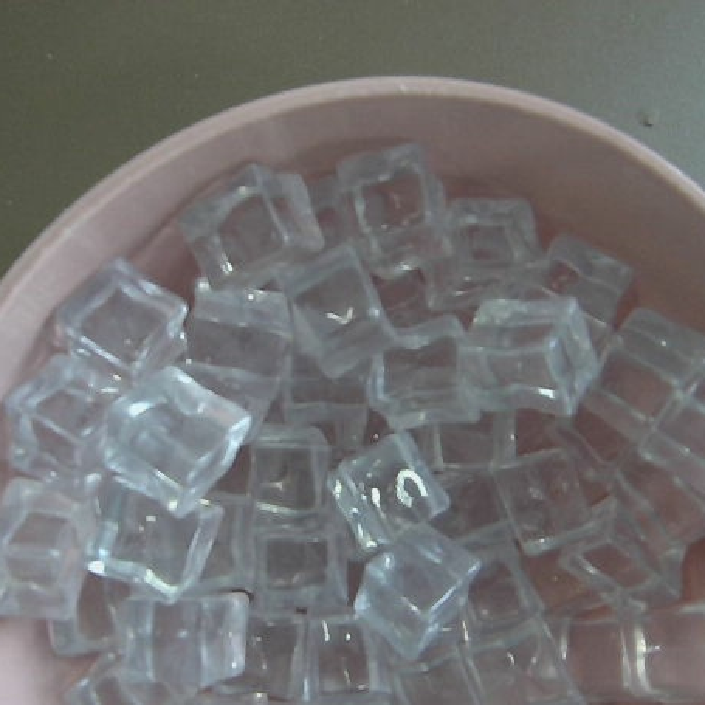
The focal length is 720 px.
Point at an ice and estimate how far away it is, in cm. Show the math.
Pixel: (30, 546)
Opposite edges: (14, 613), (43, 483)
Span in the image = √((43 - 14)² + (613 - 483)²) = 133 px
Physical span ≈ 3.0 cm
Depth = focal length · physical span / span in the image = 720 · 3.0 / 133 = 16.2 cm
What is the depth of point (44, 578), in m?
0.161
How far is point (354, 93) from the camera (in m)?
0.137
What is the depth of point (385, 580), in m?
0.183
